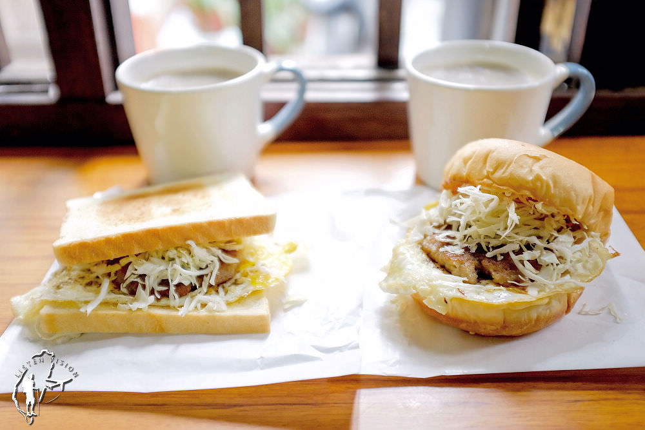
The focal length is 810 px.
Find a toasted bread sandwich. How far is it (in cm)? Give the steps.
Position in the image: (160, 263)
Endpoints: (11, 300), (292, 244)
Span in pixels = sqrt((292 - 11)**2 + (300 - 244)**2) = 287 px
Actual span ~ 14.7 cm
Distance from the camera = focal length * actual span / span in pixels = 810 * 14.7 / 287 = 41.5 cm
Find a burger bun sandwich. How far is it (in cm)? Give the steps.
Position in the image: (506, 239)
Endpoints: (387, 291), (606, 183)
Span in pixels = sqrt((606 - 387)**2 + (291 - 183)**2) = 244 px
Actual span ~ 12.0 cm
Distance from the camera = focal length * actual span / span in pixels = 810 * 12.0 / 244 = 39.8 cm
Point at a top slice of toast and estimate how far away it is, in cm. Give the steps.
Position in the image: (162, 218)
Endpoints: (53, 244), (268, 203)
Span in pixels = sqrt((268 - 53)**2 + (244 - 203)**2) = 219 px
Actual span ~ 11.6 cm
Distance from the camera = focal length * actual span / span in pixels = 810 * 11.6 / 219 = 42.9 cm
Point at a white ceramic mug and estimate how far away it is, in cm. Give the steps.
Position in the image: (201, 109)
Endpoints: (125, 111), (302, 105)
Span in pixels = sqrt((302 - 125)**2 + (111 - 105)**2) = 177 px
Actual span ~ 10.6 cm
Distance from the camera = focal length * actual span / span in pixels = 810 * 10.6 / 177 = 48.5 cm
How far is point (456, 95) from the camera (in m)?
0.462
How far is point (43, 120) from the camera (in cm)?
56.0
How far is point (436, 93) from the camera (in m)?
0.469
